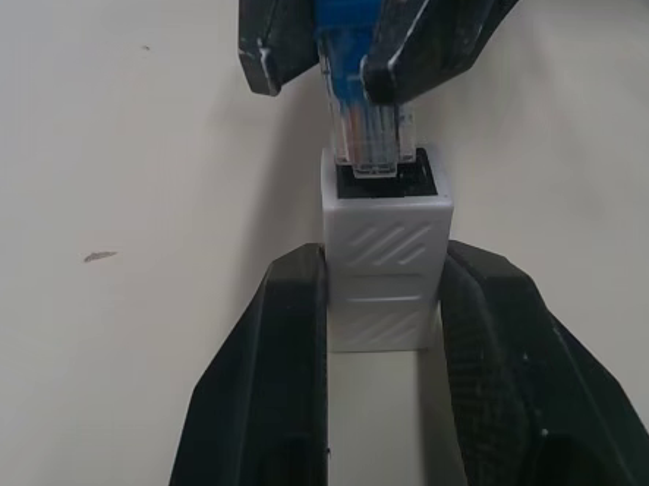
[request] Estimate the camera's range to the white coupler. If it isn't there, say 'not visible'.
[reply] Roughly 87 mm
